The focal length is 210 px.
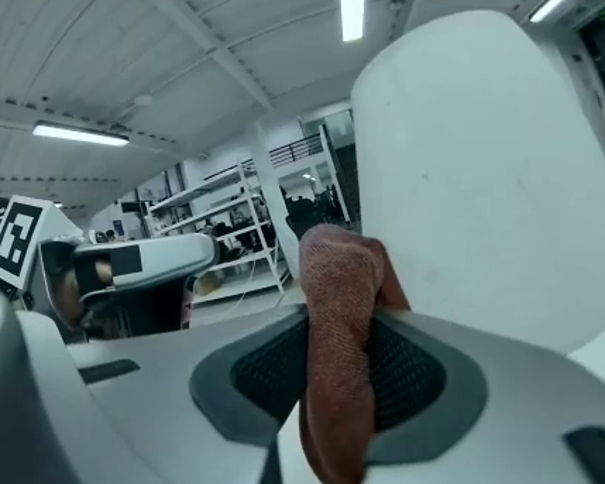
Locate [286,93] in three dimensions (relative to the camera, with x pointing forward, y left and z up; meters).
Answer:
(2.686, 0.297, 2.143)

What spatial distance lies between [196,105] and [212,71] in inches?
26.28

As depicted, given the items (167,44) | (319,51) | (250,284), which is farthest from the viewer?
(250,284)

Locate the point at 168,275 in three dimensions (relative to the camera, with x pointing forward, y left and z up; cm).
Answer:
(14.7, 9.6, -2.6)

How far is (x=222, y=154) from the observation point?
4765mm

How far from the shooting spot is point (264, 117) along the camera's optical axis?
286.2 centimetres

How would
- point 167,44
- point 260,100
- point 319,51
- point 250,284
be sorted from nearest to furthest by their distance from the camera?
point 167,44 < point 319,51 < point 260,100 < point 250,284

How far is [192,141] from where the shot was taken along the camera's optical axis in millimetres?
3180

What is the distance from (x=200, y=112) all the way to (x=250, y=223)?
5.704 ft

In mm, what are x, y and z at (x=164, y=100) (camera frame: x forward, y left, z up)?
(2076, 1757, 1606)

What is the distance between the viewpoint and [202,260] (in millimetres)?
160

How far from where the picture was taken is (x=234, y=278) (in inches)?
140.59

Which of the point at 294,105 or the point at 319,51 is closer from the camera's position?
the point at 319,51

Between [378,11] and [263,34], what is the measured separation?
1231 mm

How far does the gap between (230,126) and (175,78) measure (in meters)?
1.238

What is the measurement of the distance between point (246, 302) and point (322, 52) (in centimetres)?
331.3

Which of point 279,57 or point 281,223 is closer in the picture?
point 279,57

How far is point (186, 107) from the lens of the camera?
7.797 ft

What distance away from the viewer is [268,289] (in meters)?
3.060

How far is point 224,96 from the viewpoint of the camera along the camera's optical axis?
2421mm

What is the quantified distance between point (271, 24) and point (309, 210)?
77.02 inches

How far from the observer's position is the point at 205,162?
481.5 centimetres

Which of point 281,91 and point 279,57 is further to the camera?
point 281,91
